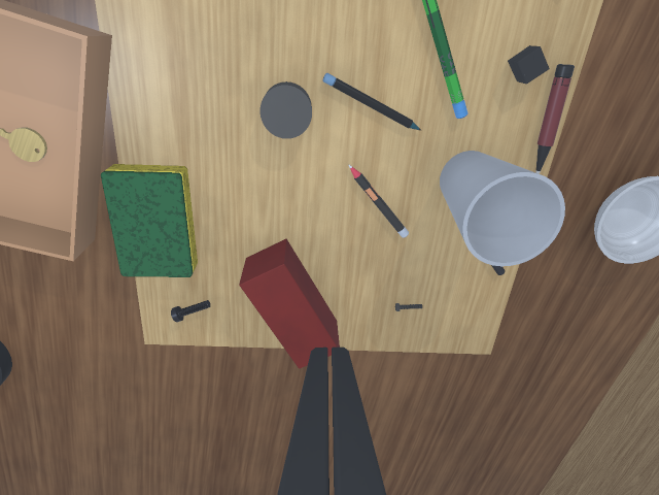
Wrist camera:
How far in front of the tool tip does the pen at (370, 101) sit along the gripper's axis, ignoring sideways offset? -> 10.9 inches
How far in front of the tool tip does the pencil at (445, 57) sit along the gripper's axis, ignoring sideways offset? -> 11.1 inches
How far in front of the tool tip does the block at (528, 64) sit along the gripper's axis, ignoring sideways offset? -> 10.8 inches
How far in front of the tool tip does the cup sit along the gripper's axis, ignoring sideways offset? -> 9.4 inches
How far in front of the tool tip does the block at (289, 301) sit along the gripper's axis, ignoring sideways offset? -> 8.1 inches
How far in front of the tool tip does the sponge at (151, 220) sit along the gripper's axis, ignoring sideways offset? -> 9.3 inches
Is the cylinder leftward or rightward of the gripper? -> left
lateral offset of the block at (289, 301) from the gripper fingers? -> left: 1.3 inches
